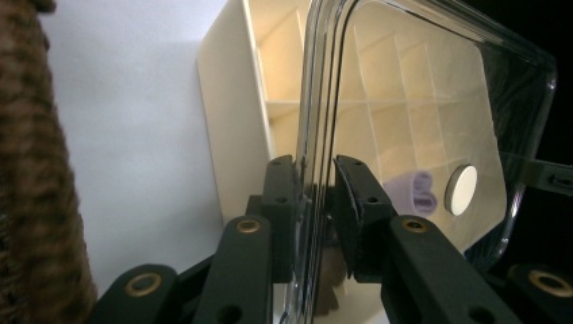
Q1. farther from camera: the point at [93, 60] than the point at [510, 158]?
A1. no

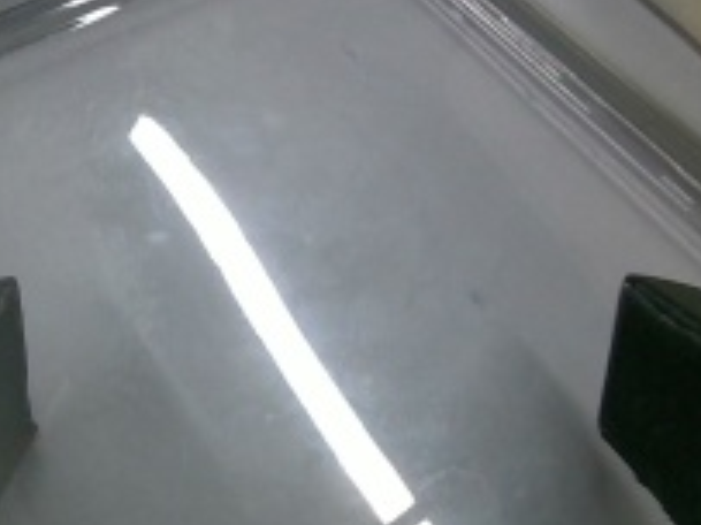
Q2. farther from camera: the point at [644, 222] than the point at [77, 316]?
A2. yes

